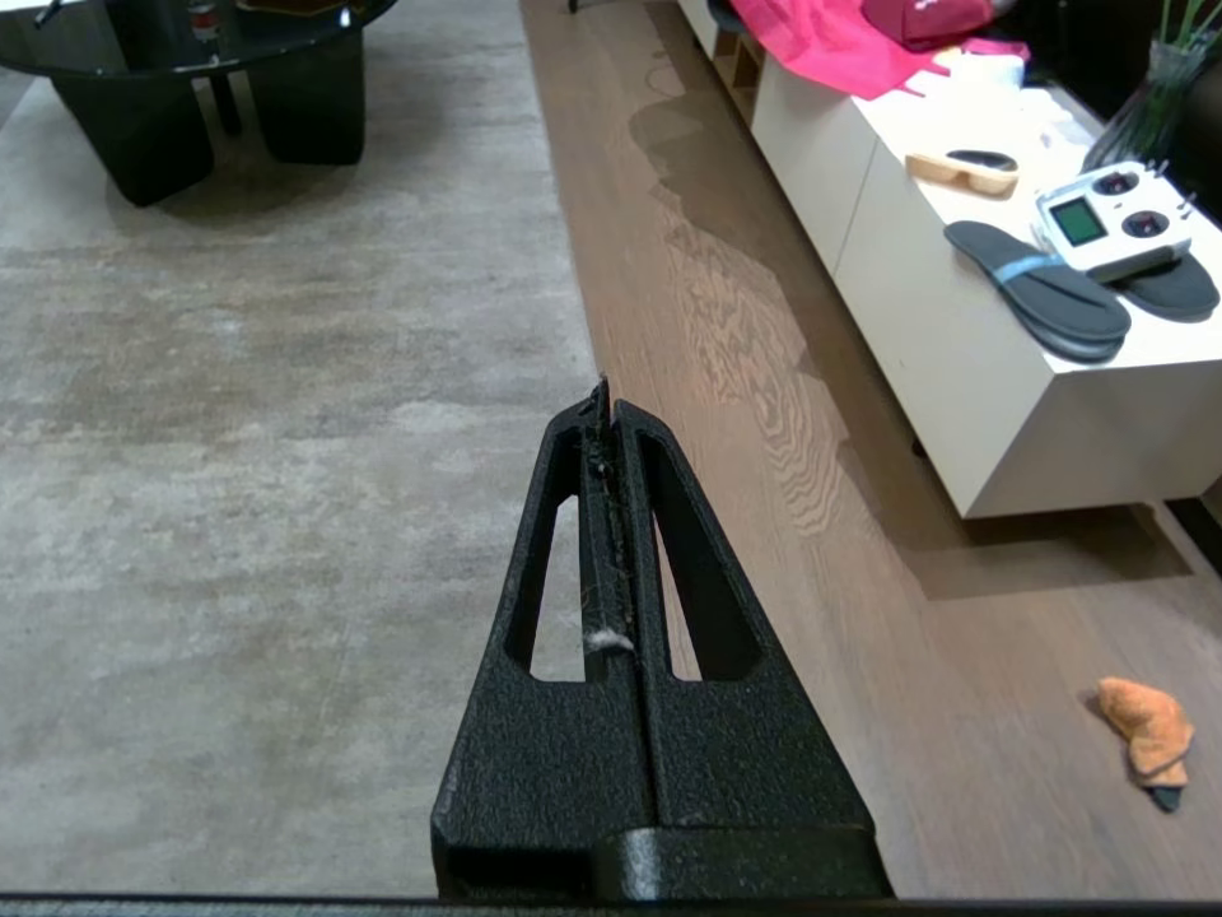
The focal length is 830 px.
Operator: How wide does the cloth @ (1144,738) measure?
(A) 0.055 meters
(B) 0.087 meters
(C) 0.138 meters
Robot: B
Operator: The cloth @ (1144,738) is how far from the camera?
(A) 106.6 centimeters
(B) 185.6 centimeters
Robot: A
